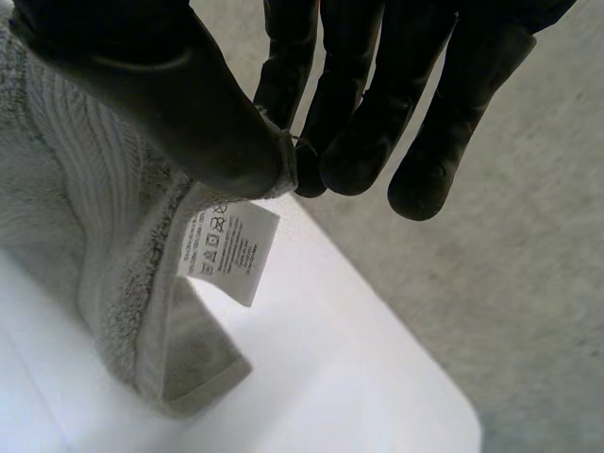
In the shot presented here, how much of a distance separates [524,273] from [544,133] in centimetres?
21.6

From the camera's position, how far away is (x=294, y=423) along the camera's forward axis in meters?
0.402

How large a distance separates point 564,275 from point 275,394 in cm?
46.7

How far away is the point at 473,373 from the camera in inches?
25.50

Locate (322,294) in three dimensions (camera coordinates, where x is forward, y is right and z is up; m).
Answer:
(0.605, 0.038, -0.116)

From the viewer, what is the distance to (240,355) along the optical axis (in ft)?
1.402

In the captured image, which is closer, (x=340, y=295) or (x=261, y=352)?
(x=261, y=352)

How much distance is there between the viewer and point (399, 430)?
1.597 feet

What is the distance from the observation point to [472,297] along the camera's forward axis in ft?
2.068

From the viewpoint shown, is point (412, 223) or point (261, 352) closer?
point (261, 352)

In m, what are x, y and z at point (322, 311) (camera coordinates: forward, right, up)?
(0.573, 0.036, -0.136)

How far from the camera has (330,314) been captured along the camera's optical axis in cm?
58.3

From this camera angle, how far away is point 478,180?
59.8cm

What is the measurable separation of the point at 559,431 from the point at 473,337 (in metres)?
0.187

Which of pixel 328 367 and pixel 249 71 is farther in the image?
pixel 249 71

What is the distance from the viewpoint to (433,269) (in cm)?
65.6

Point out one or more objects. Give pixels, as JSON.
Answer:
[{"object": "small white care label", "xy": [228, 246]}]

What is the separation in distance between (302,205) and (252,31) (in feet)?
1.231
